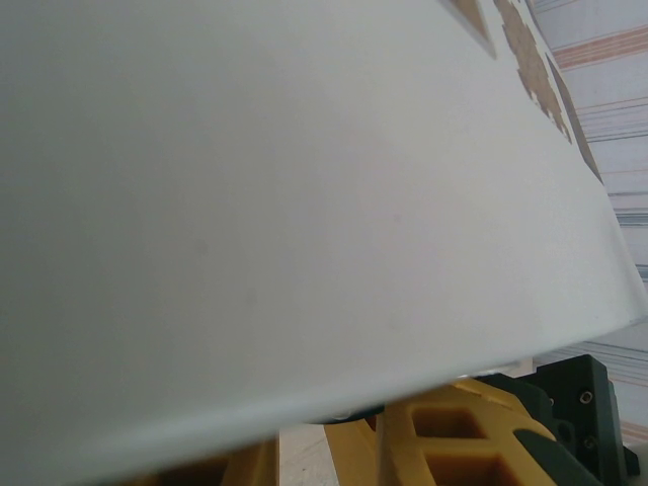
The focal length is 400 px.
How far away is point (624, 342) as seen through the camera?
538 mm

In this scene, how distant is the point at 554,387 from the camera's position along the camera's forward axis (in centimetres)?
15.0

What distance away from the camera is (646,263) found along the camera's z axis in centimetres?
51.4

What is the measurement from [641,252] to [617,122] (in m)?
0.18

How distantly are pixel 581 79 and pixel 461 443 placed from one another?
0.64m

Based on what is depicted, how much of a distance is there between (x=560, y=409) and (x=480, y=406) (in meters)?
0.10

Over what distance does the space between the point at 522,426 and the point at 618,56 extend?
63.5cm

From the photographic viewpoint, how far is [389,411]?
0.07 metres

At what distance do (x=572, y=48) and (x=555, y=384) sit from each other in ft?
1.87

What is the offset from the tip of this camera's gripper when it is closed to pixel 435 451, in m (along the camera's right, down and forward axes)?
(0.016, -0.003, -0.036)

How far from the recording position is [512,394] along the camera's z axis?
0.13 m

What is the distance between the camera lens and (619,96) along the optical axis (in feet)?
1.69

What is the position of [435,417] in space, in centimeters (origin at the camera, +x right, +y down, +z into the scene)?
(2.0, 3.0, 6.7)

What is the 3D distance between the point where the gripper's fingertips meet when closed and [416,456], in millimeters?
39

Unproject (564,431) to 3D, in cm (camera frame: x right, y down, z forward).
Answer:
(8.3, 6.5, 13.2)

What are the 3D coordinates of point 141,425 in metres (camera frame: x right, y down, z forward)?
(-0.012, 0.012, 0.026)

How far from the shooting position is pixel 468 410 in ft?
0.22

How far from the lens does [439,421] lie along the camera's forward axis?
2.64 inches

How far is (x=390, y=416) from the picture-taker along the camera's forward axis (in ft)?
0.21
